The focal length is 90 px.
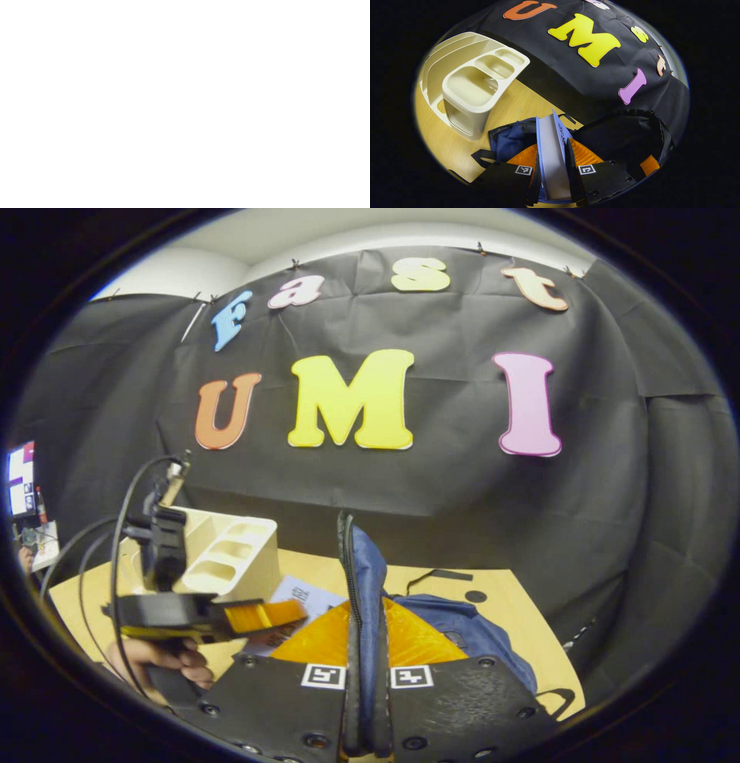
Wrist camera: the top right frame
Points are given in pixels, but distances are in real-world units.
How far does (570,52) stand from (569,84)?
0.637 ft

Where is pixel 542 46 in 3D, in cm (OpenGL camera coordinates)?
(-6.1, 33.6, -36.4)

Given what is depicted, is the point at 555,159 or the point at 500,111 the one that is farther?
the point at 500,111

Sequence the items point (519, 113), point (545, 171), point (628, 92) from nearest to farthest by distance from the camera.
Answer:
point (545, 171) < point (519, 113) < point (628, 92)

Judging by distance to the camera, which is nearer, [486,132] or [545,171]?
[545,171]

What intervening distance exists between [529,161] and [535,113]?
0.308 m

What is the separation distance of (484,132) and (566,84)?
43.0 cm

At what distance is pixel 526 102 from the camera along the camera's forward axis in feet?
1.275

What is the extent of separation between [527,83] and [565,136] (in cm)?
41.0

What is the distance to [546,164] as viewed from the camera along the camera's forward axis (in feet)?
0.298

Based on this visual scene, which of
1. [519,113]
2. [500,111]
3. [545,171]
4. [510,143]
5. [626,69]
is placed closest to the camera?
[545,171]

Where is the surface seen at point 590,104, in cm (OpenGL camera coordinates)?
(22.2, 0.1, -53.1)

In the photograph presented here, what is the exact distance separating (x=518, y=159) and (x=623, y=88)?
0.589 meters

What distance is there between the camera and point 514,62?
199 millimetres

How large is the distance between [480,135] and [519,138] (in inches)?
4.23

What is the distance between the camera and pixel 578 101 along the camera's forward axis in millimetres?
526

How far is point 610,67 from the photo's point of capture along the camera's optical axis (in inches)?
15.28

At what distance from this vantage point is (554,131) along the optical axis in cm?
13.3

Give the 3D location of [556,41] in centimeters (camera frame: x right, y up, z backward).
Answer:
(0.8, 36.4, -35.3)

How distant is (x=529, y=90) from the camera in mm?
473

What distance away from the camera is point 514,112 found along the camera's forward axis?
0.977 ft

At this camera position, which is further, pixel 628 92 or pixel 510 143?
pixel 628 92

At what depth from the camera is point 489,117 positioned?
211 mm
